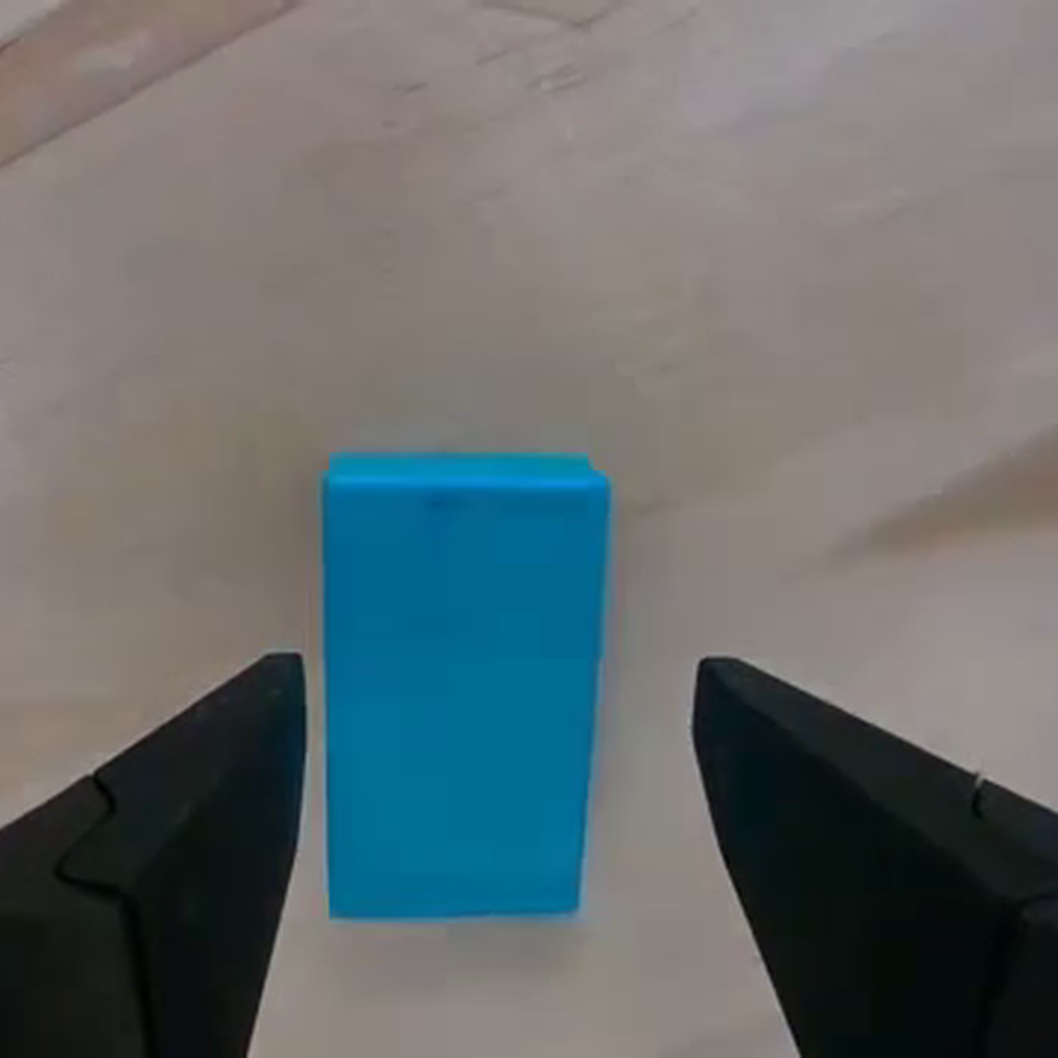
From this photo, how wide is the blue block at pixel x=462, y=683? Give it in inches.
1.4 inches.
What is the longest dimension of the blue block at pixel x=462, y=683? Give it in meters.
0.064 meters.
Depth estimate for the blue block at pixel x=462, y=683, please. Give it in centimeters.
12.2 centimeters.
